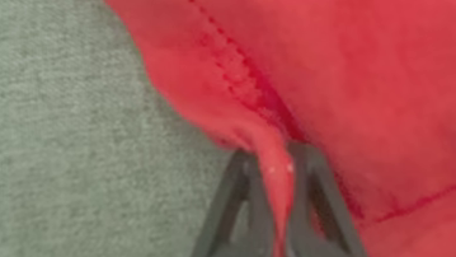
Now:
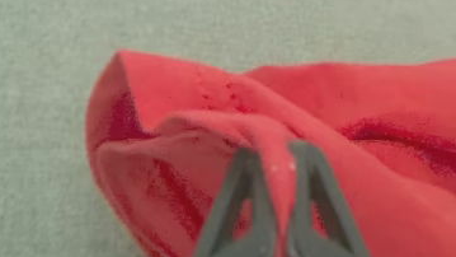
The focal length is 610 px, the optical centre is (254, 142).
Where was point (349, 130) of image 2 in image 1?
out of view
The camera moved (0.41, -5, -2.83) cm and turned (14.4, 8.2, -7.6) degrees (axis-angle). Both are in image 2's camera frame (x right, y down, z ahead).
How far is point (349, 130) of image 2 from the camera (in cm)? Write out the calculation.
In image 1: out of view, so can't triangulate
Depth ≈ 18.3 cm
